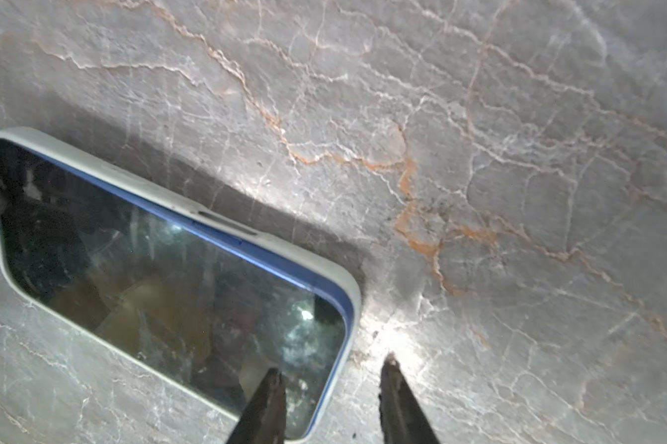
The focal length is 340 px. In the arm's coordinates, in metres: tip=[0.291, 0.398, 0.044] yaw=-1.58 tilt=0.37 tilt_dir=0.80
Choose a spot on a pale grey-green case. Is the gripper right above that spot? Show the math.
Pale grey-green case: pixel (88, 169)
Spot straight below the gripper: (341, 345)
Error right in the picture: about -0.091 m
Error up in the picture: about 0.052 m
Picture right, in the arm's axes = (cos(yaw), sin(yaw)) = (cos(-1.58), sin(-1.58)) = (-0.009, -1.000)
Picture up, in the arm's axes = (-sin(yaw), cos(yaw)) = (1.000, -0.009)
Move = error right * picture right + error up * picture up = -0.091 * (-0.009, -1.000) + 0.052 * (1.000, -0.009) = (0.053, 0.091) m
Target = tip + move = (0.291, 0.398) + (0.053, 0.091) = (0.344, 0.489) m
Distance to move = sqrt(0.053^2 + 0.091^2) = 0.105 m
Lined up (within 0.02 m)? 0.105 >= 0.02, so no
